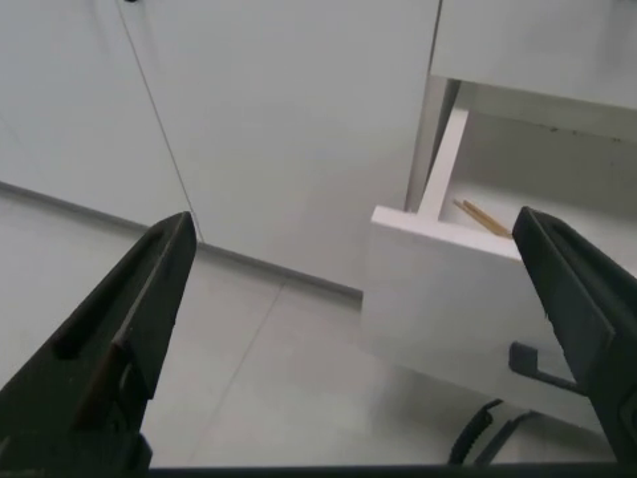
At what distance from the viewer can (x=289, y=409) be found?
75.6 cm

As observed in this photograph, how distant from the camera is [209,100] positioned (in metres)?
0.58

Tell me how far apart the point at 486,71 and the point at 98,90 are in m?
0.53

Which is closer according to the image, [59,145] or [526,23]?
[526,23]

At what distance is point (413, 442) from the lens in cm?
71.7

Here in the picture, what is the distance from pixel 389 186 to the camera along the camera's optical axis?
590 millimetres

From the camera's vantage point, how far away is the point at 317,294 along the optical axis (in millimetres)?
890

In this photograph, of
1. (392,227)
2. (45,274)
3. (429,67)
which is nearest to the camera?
(392,227)

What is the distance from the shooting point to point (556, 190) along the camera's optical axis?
23.44 inches

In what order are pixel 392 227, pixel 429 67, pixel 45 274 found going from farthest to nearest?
pixel 45 274
pixel 429 67
pixel 392 227

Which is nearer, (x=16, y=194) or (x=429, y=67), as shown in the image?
(x=429, y=67)

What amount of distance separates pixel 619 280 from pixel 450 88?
434mm

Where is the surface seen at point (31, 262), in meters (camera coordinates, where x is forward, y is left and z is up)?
(0.958, 0.632, -0.051)

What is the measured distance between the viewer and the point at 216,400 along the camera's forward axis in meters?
0.77

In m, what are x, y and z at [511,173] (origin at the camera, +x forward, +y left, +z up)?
(0.620, -0.277, 0.094)

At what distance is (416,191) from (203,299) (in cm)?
51.3

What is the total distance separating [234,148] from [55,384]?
0.59 m

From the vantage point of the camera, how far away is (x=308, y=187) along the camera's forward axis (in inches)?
25.32

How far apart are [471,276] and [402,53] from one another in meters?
0.25

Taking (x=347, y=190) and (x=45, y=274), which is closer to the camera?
(x=347, y=190)

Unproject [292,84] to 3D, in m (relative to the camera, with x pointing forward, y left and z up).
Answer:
(0.521, 0.031, 0.185)

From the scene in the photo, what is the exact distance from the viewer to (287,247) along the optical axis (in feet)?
2.53

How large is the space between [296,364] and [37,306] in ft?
1.80
